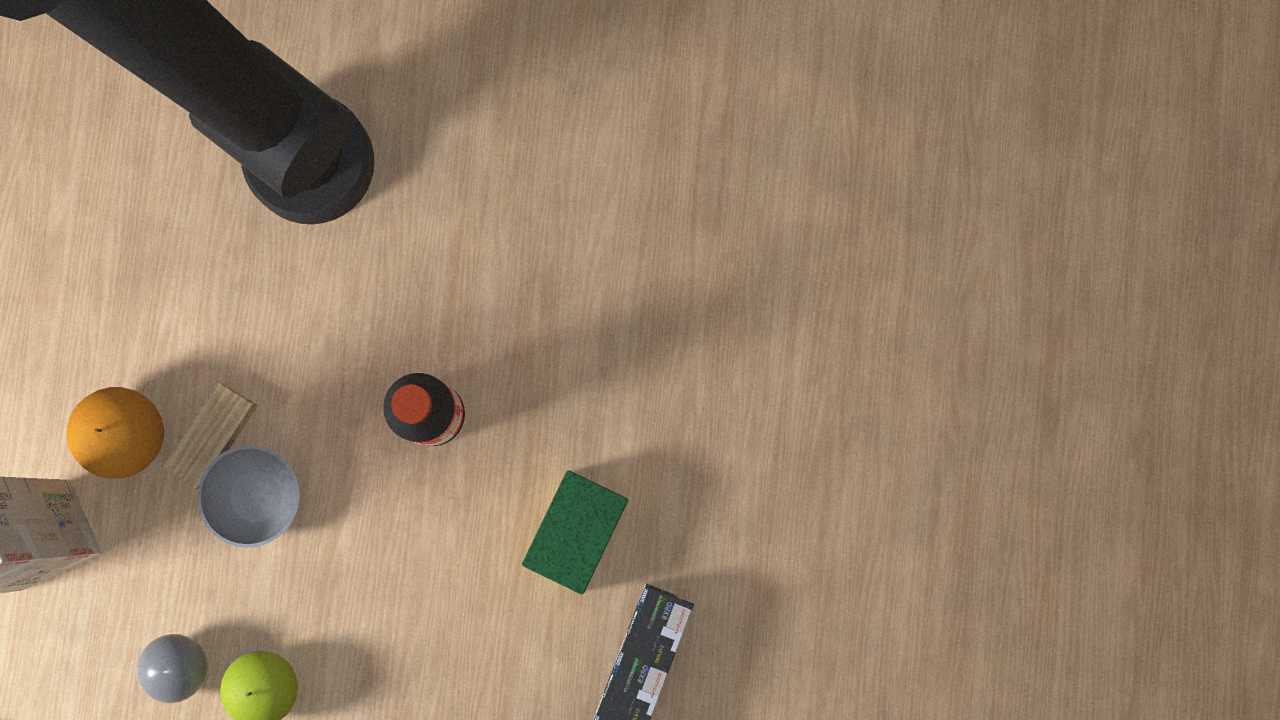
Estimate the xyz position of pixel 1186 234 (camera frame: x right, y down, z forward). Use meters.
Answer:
(0.482, -0.111, 1.291)

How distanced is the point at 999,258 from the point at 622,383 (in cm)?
35.0

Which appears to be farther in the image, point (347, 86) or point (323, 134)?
point (347, 86)

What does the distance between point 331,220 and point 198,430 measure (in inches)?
8.41

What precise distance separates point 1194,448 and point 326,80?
0.828 meters

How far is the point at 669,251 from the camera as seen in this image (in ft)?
4.220

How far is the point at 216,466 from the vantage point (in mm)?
1240

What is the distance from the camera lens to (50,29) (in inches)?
51.24

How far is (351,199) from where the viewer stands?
126.1 cm

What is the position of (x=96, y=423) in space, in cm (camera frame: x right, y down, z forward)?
(-44.4, 5.2, 119.6)

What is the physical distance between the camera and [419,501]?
1.263 meters

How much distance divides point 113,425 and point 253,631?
0.212 meters

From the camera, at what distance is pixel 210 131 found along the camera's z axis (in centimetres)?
112.3

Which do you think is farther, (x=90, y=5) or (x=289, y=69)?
(x=289, y=69)

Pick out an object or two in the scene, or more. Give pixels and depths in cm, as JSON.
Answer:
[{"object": "block", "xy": [210, 433], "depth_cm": 124.8}, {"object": "sponge", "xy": [575, 532], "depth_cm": 122.1}]

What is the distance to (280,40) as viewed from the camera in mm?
1302

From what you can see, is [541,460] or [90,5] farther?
[541,460]

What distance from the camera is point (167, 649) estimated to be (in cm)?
119.9
